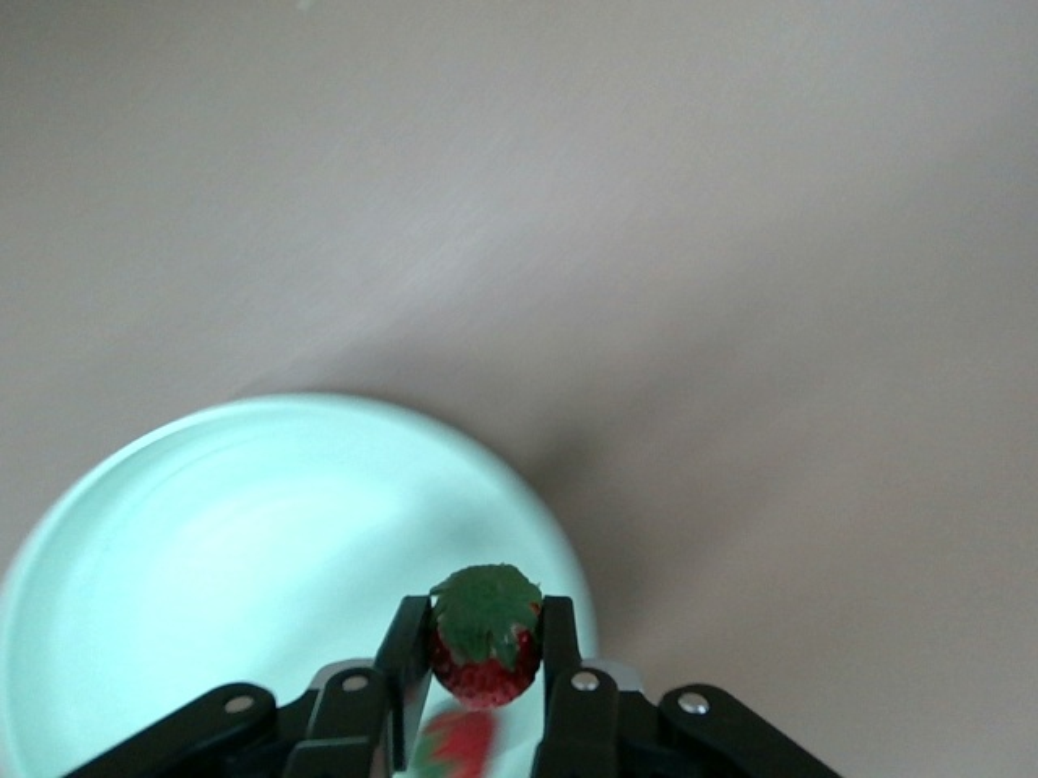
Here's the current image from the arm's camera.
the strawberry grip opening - 2.5 cm
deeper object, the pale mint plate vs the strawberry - the pale mint plate
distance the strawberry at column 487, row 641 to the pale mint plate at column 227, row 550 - 13.5 cm
